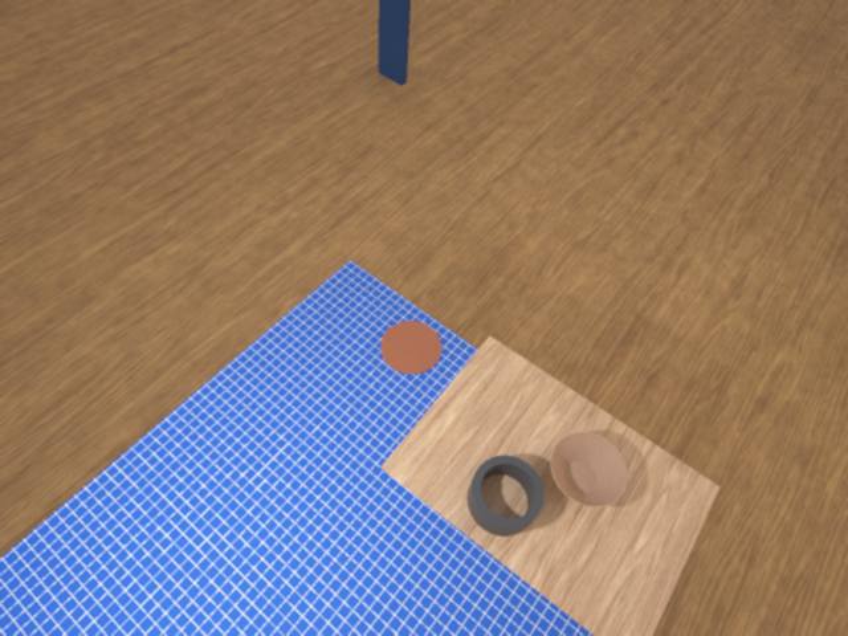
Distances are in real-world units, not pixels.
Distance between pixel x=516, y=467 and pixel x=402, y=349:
27.0 centimetres
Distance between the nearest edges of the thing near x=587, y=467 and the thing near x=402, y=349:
23.1 centimetres
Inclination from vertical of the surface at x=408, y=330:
90°
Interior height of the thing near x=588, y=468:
3.9 centimetres
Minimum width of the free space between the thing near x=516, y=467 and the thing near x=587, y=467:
2.1 centimetres
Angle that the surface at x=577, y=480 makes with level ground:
1°
